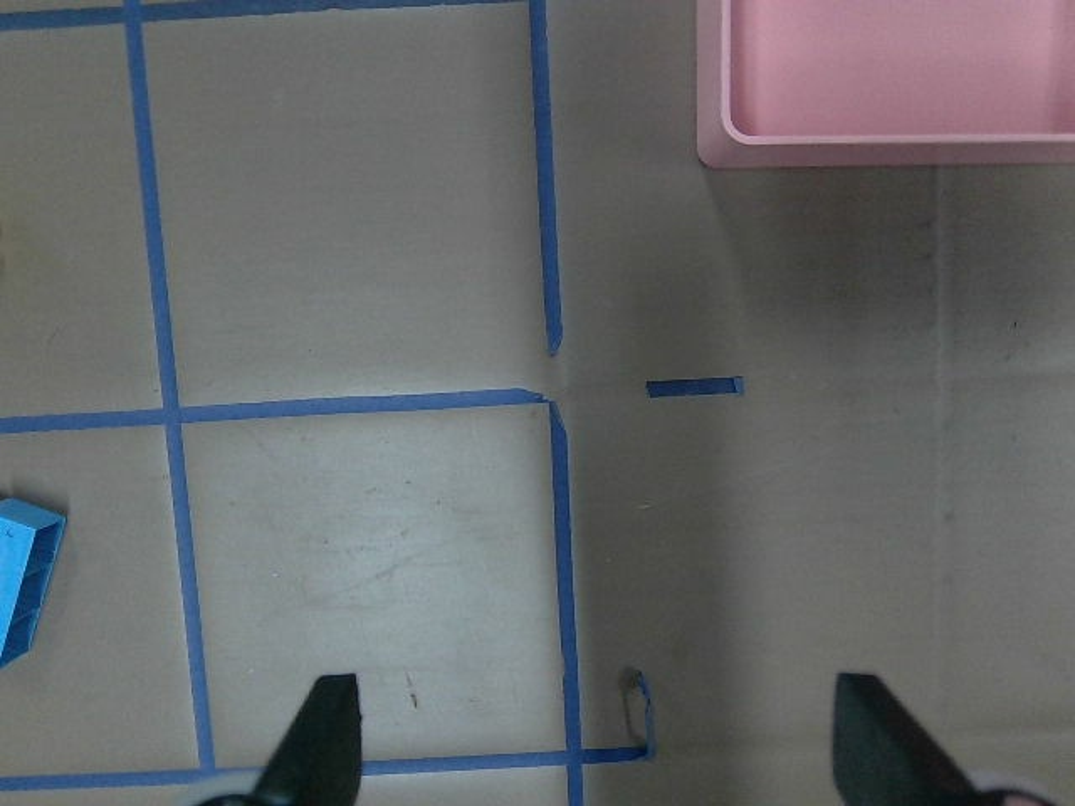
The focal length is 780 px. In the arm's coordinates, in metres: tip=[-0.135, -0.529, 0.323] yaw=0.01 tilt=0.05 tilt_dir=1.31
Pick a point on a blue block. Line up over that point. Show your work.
Blue block: at (31, 529)
Where the gripper would land: (558, 465)
Gap right in the image ≈ -0.316 m
Gap up in the image ≈ -0.026 m
Image right, in the arm's axes = (cos(yaw), sin(yaw)) = (cos(0.01), sin(0.01)) = (1.000, 0.010)
Image up, in the arm's axes = (-sin(yaw), cos(yaw)) = (-0.010, 1.000)
Move = gap right × image right + gap up × image up = -0.316 × (1.000, 0.010) + (-0.026) × (-0.010, 1.000) = (-0.316, -0.029) m
Target = tip + move = (-0.135, -0.529) + (-0.316, -0.029) = (-0.451, -0.558) m
Distance to move = √((-0.316)² + (-0.029)²) = 0.317 m
Already lined up (within 0.02 m)? 0.317 ≥ 0.02, so no
